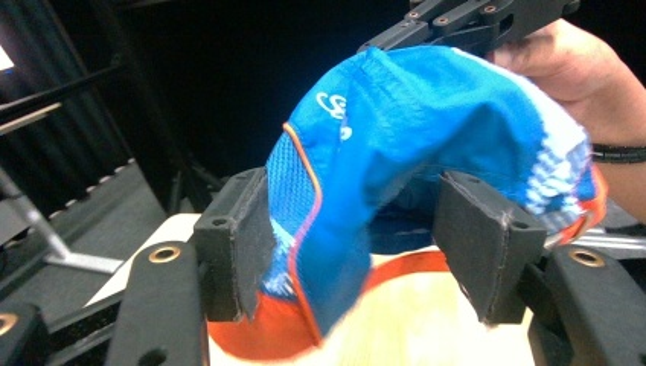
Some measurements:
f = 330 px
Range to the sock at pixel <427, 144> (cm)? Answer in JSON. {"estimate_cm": 11.2}
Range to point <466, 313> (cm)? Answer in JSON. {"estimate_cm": 37.1}
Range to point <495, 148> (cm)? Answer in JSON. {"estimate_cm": 11.4}
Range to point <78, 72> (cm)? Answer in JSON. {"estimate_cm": 210.0}
